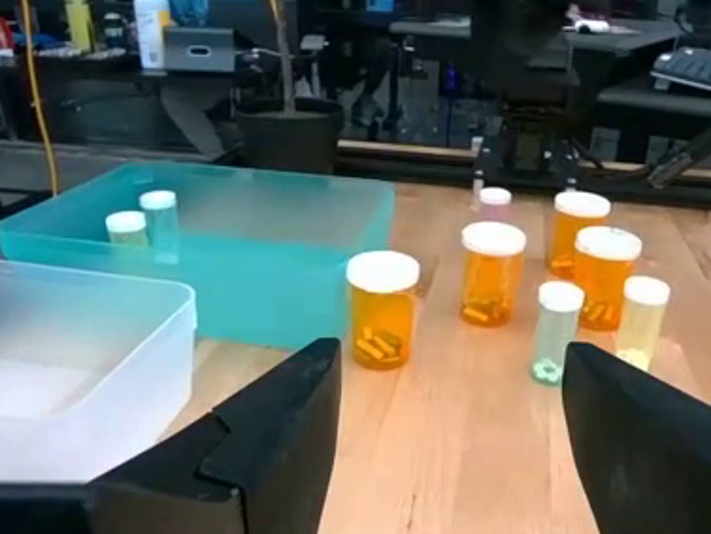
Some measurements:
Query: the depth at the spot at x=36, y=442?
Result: 255 millimetres
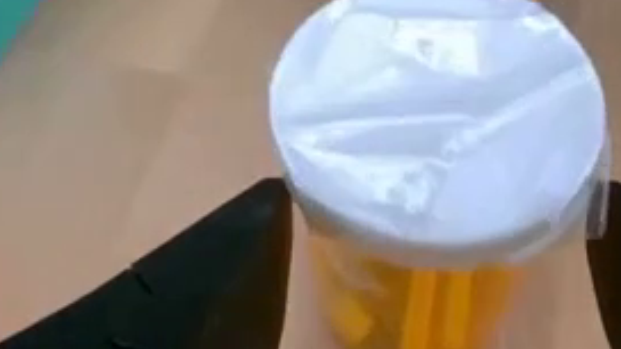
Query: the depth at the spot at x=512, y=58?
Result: 88 millimetres
